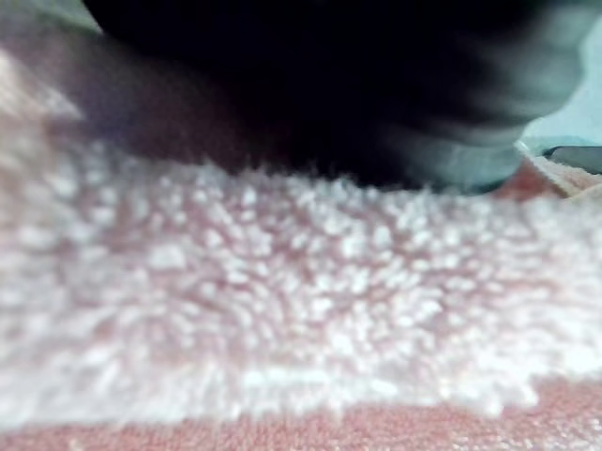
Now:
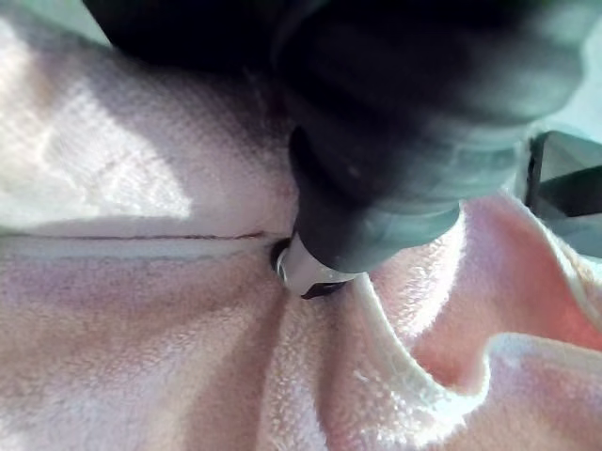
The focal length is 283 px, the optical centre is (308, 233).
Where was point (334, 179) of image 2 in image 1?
moved
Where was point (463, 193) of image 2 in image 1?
moved
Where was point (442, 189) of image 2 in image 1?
moved
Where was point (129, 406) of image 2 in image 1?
out of view
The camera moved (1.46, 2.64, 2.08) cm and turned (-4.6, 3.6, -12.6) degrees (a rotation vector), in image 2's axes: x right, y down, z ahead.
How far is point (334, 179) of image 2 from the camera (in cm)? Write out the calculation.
In image 1: it moved, so can't triangulate
Depth by eye ≈ 7.2 cm
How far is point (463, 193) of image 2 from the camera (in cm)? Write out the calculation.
In image 1: it moved, so can't triangulate
Depth by eye ≈ 6.6 cm
